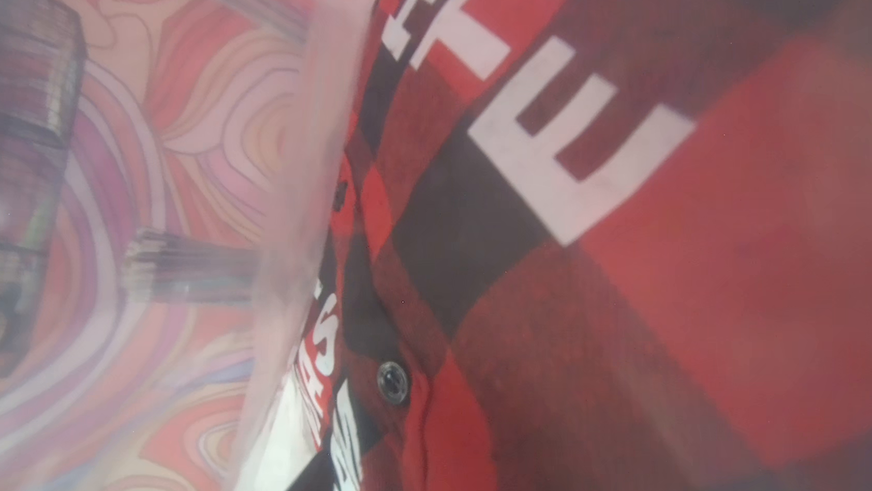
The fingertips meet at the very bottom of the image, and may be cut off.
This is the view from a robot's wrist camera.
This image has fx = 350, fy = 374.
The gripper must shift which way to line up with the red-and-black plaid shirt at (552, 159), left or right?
Right.
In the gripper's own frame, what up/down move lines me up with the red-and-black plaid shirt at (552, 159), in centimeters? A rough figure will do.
7 centimeters up.
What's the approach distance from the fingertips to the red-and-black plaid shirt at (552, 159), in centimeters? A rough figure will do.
2 centimeters.
